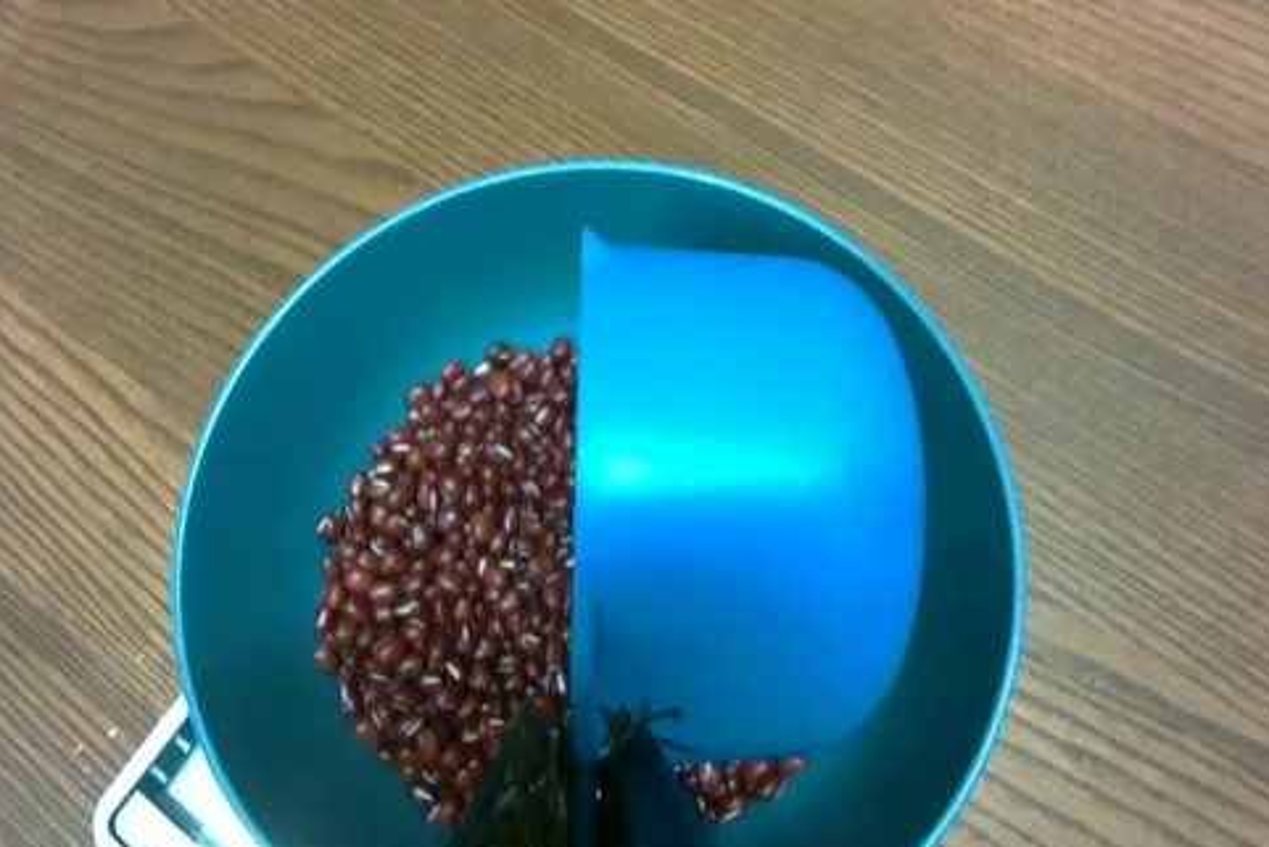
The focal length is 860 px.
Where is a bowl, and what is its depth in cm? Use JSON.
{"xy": [455, 281], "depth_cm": 20.9}
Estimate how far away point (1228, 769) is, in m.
0.25
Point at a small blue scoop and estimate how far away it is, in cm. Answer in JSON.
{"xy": [747, 428], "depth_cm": 10.7}
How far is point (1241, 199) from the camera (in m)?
0.30
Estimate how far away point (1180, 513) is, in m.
0.27
